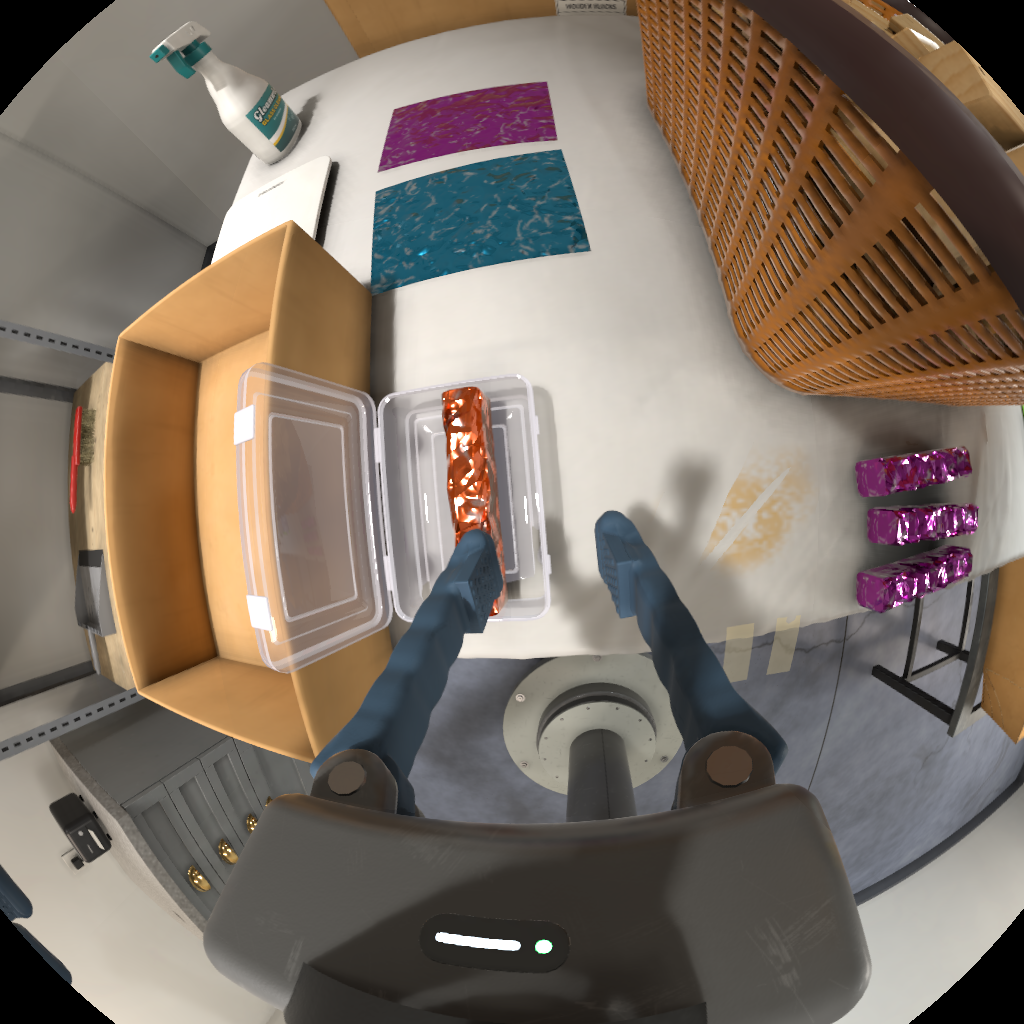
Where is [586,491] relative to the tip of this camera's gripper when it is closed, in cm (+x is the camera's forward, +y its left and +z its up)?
(9.4, -3.6, 3.3)

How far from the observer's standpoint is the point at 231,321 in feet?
0.86

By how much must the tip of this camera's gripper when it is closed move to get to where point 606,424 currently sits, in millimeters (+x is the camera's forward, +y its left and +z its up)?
(90, -51, 81)

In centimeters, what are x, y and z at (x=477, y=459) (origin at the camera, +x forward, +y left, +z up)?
(23.5, 2.1, 3.2)

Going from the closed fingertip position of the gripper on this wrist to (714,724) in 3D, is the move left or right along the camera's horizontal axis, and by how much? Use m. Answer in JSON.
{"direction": "right", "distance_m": 0.026}

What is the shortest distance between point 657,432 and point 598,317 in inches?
3.82

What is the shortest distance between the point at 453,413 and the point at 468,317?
9.8 cm

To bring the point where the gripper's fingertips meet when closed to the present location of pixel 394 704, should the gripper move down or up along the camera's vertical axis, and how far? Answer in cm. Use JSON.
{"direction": "down", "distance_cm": 3.1}

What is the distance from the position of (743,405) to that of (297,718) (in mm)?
398

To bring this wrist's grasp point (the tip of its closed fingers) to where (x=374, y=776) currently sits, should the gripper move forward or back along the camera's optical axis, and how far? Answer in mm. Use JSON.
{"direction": "back", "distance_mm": 110}

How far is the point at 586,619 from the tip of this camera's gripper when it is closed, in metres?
0.12

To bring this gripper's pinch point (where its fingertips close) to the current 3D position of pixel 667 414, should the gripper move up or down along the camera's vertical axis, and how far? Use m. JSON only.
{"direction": "up", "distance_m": 0.089}

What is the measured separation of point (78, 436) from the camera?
53.8 centimetres

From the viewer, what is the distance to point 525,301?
0.27 metres

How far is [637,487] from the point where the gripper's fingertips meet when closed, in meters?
0.12

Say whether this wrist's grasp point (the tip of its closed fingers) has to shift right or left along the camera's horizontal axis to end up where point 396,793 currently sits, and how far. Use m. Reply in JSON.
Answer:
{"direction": "left", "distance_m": 0.041}

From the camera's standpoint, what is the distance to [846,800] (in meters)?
0.87

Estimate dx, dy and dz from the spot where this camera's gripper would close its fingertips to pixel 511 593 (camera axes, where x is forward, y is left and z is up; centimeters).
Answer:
(10.2, 1.6, -3.9)

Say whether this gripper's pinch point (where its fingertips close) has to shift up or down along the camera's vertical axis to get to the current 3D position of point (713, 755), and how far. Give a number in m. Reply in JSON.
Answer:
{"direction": "down", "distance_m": 0.026}

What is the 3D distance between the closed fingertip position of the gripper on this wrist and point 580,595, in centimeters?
10.9
